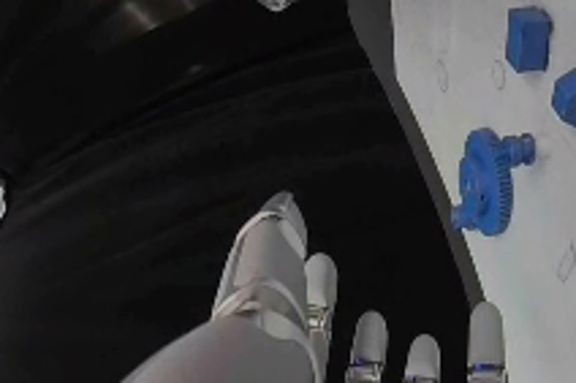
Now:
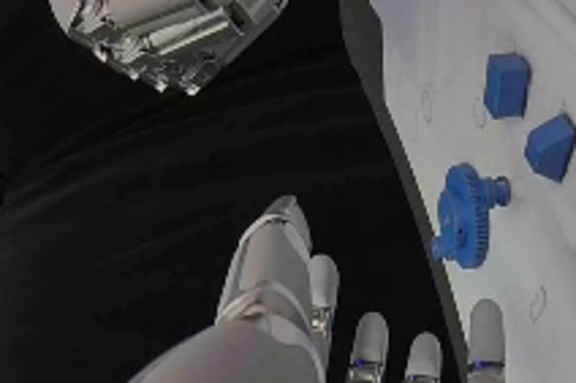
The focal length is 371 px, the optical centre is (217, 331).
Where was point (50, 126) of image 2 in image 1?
[56, 124]
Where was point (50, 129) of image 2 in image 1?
[56, 127]
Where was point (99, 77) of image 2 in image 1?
[106, 71]
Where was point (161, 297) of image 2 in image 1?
[173, 288]
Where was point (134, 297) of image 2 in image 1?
[146, 289]
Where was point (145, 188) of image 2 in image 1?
[153, 181]
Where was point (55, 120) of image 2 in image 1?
[61, 118]
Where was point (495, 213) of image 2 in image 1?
[520, 173]
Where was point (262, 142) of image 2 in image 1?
[270, 129]
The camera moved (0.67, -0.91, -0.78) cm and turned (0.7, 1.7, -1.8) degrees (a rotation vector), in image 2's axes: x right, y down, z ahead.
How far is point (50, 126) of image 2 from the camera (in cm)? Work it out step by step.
Same point in image 1: (56, 124)
Lens distortion: too large to triangulate
Depth by eye ≈ 134.5 cm
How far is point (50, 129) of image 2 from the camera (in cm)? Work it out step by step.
Same point in image 1: (56, 127)
Lens distortion: too large to triangulate
Depth by eye ≈ 135.6 cm
